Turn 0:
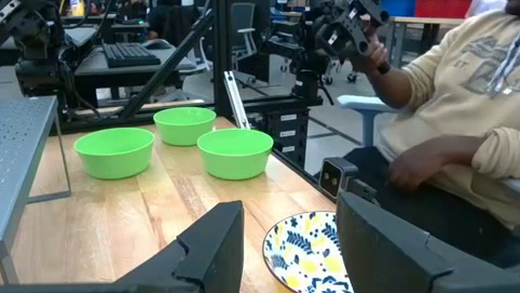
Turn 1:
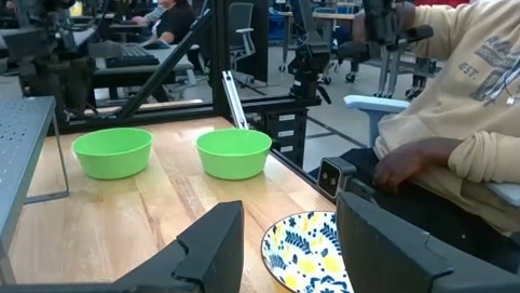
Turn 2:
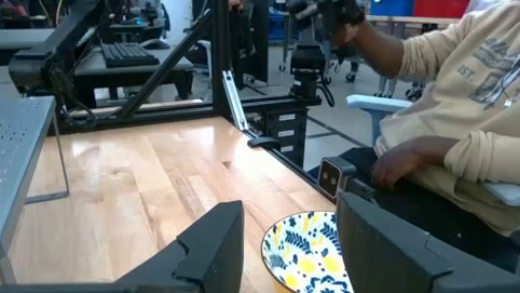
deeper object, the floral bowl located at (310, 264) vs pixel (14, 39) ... Pixel (14, 39)
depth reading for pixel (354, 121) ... 2769mm
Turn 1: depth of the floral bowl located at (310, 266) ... 337mm
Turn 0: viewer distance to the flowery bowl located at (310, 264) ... 338mm
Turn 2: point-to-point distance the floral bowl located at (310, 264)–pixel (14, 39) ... 1147mm
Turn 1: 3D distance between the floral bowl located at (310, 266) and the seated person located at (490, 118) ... 437mm
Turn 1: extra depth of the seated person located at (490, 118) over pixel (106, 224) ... 166mm
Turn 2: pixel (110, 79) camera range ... 1009mm
